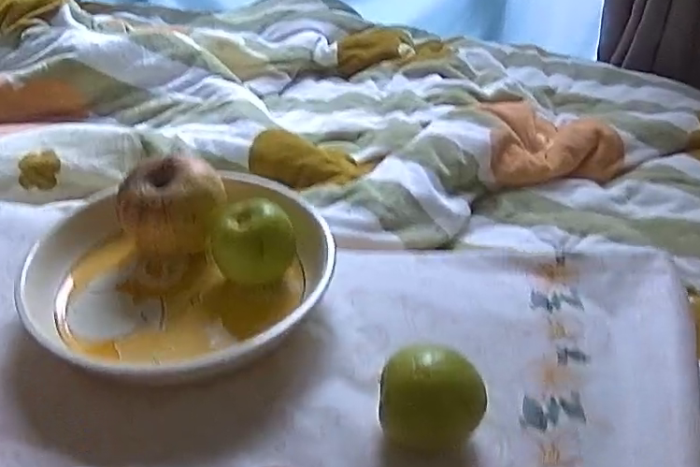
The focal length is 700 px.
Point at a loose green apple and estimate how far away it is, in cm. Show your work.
Location: (433, 396)
Edge pixels: (433, 343), (433, 454)
Span in the image = 454 - 343 = 111 px
True span ≈ 5.4 cm
Depth = focal length * true span / span in the image = 700 * 5.4 / 111 = 34.1 cm
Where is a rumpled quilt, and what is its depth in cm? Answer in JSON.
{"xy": [393, 104], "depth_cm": 105.4}
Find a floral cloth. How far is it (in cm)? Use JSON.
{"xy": [487, 319], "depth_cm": 42.1}
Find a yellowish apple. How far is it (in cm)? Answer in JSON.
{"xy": [169, 202], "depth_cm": 42.4}
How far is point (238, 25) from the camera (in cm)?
129.1
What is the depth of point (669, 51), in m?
1.236
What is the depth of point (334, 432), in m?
0.360
